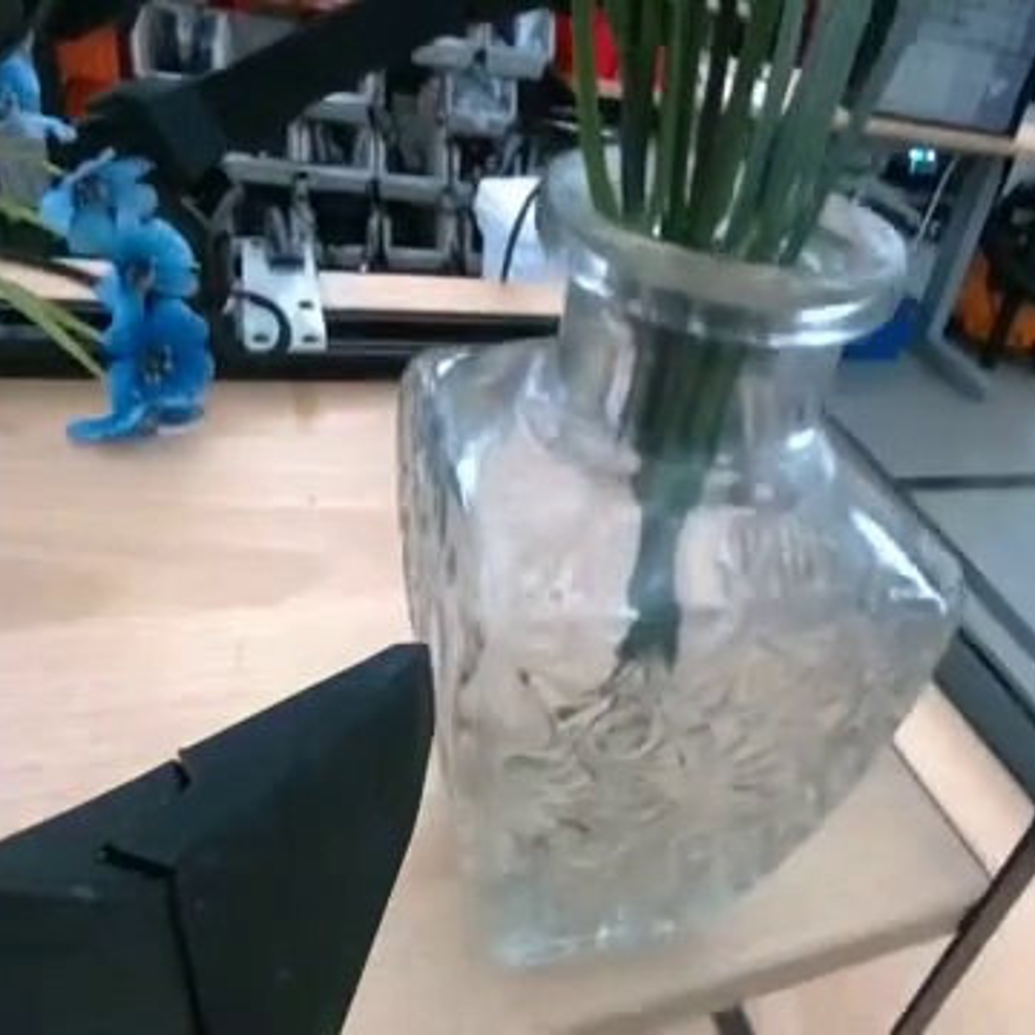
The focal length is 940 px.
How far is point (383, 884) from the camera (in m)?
0.093
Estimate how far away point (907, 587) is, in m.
0.118
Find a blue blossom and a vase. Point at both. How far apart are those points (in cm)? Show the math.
Blue blossom: at (102, 199), depth: about 25.4 cm
Vase: at (651, 763), depth: about 12.5 cm
Difference across the image: about 19.2 cm
Depth difference = 25.4 - 12.5 = 12.9 cm
Distance = sqrt(difference across the image^2 + depth difference^2) = sqrt(19.2^2 + 12.9^2) = 23.1 cm
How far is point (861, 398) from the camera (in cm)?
277.0
